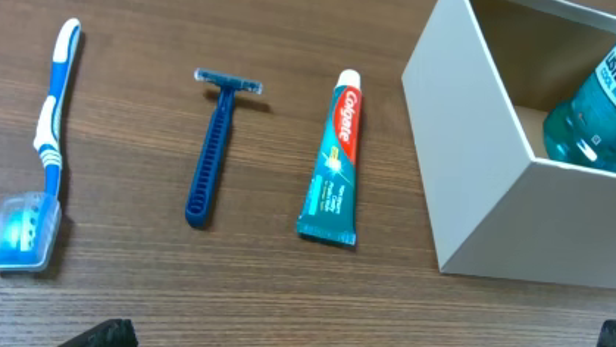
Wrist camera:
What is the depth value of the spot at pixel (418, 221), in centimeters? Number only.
30.0
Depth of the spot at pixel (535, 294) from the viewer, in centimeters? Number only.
28.3
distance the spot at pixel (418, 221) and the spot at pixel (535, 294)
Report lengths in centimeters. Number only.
8.7
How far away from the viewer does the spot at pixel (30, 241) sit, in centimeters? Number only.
22.7
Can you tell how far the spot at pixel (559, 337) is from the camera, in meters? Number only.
0.267
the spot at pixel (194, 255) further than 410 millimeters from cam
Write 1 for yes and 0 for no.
0
